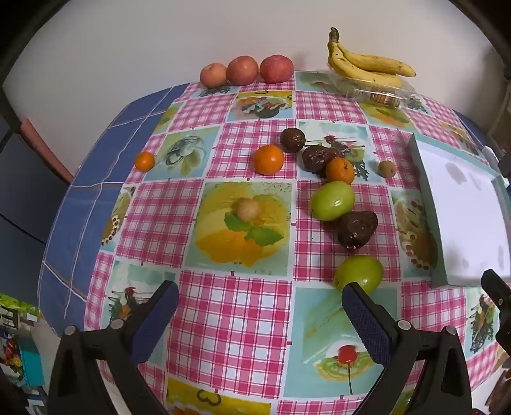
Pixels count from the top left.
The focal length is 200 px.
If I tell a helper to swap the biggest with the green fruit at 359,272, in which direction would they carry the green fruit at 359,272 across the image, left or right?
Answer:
left
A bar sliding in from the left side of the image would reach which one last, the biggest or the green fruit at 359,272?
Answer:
the green fruit
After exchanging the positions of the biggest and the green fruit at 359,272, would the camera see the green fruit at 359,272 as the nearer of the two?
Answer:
no
